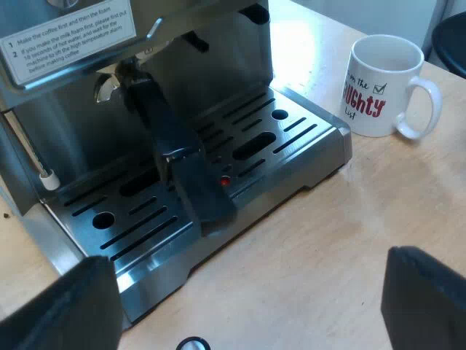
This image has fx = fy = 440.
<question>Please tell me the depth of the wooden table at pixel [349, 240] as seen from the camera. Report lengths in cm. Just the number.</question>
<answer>44.3</answer>
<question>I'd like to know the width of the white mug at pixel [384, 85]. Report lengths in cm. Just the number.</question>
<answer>10.5</answer>
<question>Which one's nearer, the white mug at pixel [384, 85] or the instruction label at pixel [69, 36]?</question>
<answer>instruction label</answer>
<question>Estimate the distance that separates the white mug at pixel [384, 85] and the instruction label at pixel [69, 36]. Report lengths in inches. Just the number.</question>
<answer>14.3</answer>
